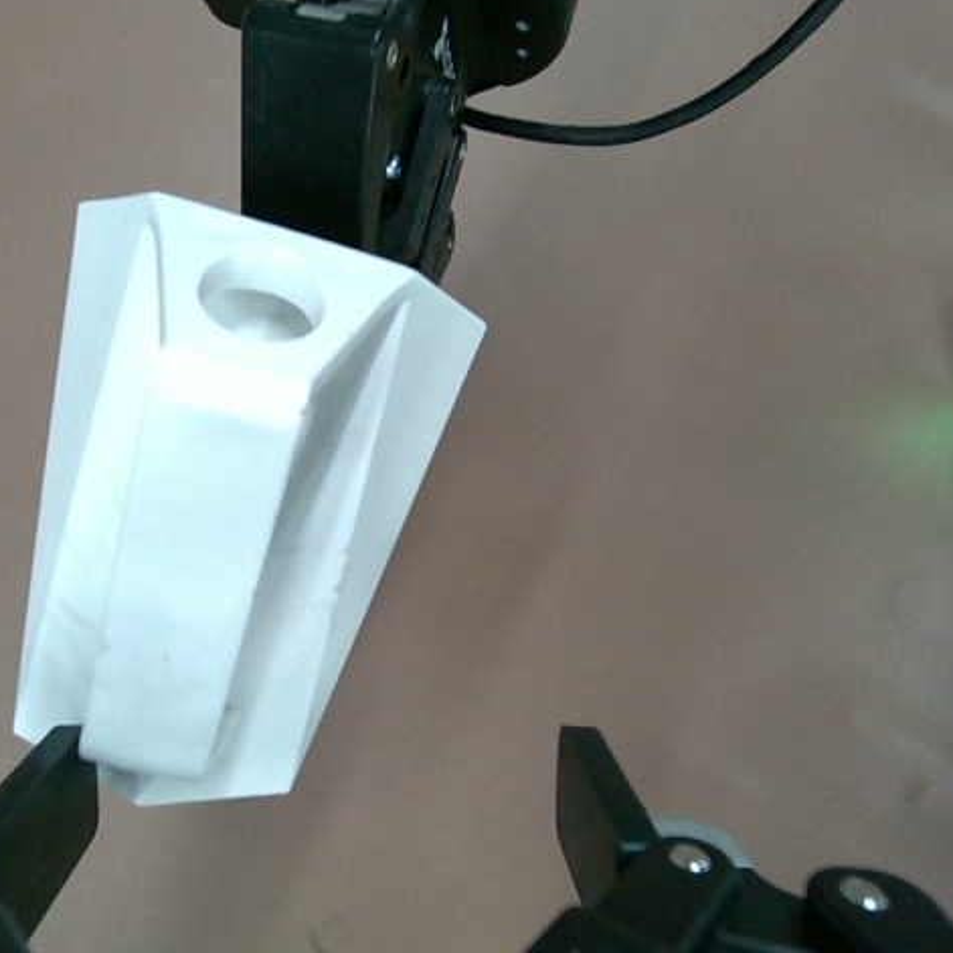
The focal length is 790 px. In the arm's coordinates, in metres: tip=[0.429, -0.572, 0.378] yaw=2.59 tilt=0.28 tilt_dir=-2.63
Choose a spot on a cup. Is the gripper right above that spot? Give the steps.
Cup: at (227, 488)
Going straight down, the gripper lands at: (288, 654)
Offset right in the image ≈ -0.018 m
Offset up in the image ≈ 0.055 m
Image right, in the arm's axes = (cos(yaw), sin(yaw)) = (cos(2.59), sin(2.59)) = (-0.852, 0.524)
Image up, in the arm's axes = (-sin(yaw), cos(yaw)) = (-0.524, -0.852)
Move = offset right · image right + offset up · image up = -0.018 · (-0.852, 0.524) + 0.055 · (-0.524, -0.852) = (-0.013, -0.056) m
Goal = tip + move = (0.429, -0.572) + (-0.013, -0.056) = (0.416, -0.628) m
Length of the move = √((-0.013)² + (-0.056)²) = 0.057 m
Lined up (within 0.02 m)? 0.057 ≥ 0.02, so no
